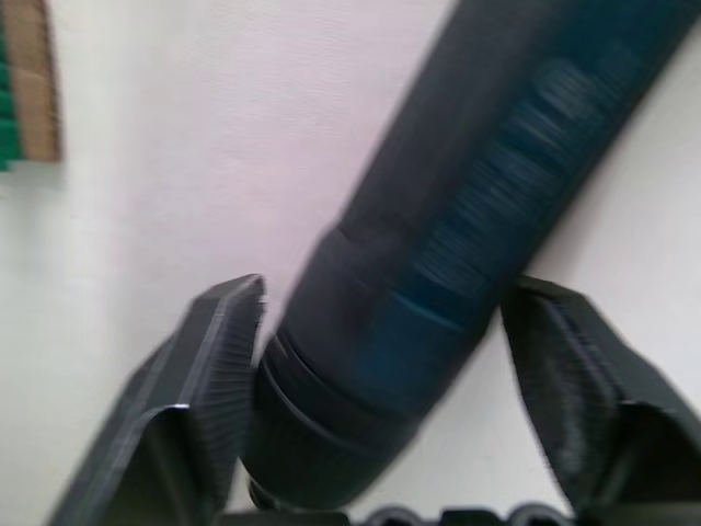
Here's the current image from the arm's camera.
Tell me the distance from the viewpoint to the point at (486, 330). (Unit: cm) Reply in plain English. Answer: The point at (486, 330) lies at roughly 8.0 centimeters from the camera.
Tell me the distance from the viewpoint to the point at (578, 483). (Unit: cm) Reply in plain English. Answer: The point at (578, 483) lies at roughly 6.8 centimeters from the camera.
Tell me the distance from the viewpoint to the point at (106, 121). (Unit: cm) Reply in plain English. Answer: The point at (106, 121) lies at roughly 10.5 centimeters from the camera.
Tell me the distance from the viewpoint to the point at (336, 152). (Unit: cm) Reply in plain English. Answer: The point at (336, 152) lies at roughly 9.8 centimeters from the camera.
